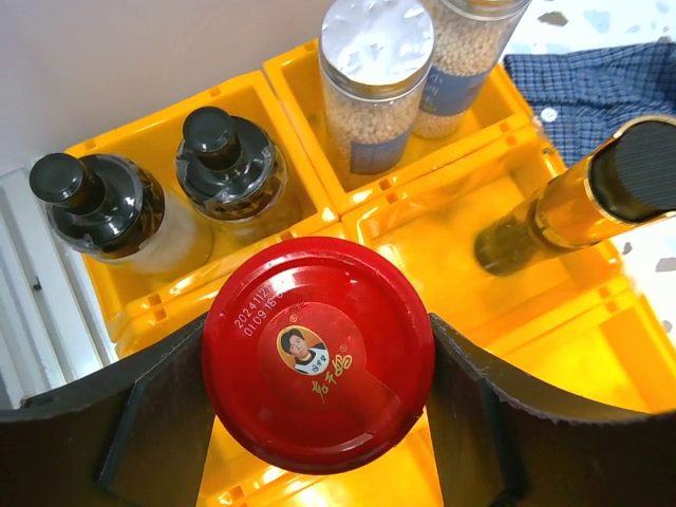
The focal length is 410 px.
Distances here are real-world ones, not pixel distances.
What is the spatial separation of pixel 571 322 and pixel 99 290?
0.32 metres

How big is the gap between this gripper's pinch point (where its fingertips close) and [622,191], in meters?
0.13

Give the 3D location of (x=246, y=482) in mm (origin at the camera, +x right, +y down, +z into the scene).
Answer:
(-55, 126, 229)

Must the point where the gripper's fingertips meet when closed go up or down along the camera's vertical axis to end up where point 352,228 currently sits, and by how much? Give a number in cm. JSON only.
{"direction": "up", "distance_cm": 4.2}

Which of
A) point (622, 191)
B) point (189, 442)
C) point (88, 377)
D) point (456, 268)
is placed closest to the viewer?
point (88, 377)

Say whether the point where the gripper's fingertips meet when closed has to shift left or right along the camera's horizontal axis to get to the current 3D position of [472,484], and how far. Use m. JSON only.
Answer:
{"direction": "right", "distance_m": 0.036}

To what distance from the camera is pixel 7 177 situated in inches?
13.38

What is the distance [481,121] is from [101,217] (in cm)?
29.1

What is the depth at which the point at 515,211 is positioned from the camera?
254mm

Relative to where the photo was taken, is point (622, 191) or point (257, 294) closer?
point (257, 294)

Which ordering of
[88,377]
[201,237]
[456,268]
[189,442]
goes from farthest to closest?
[456,268]
[201,237]
[189,442]
[88,377]

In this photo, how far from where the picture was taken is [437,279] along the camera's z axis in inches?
12.84

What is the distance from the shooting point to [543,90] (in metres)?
0.35

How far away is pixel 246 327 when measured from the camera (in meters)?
0.12

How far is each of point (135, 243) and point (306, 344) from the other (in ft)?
0.54

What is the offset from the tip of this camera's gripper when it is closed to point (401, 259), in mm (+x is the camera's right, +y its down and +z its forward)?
(54, -22, 181)

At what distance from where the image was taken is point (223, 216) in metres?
0.24

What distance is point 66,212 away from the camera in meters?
0.21

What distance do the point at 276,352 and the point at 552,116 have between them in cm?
33.5

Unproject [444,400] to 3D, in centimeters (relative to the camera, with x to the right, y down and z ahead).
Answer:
(2.7, 3.9, 11.1)

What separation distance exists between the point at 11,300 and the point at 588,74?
514 millimetres

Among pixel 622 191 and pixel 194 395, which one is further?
pixel 622 191

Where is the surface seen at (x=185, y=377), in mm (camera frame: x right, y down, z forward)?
(-42, 32, 107)

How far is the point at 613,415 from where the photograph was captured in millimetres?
64

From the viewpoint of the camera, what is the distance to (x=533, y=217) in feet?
0.75

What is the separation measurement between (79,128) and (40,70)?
6.6 centimetres

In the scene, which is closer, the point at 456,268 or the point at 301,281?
the point at 301,281
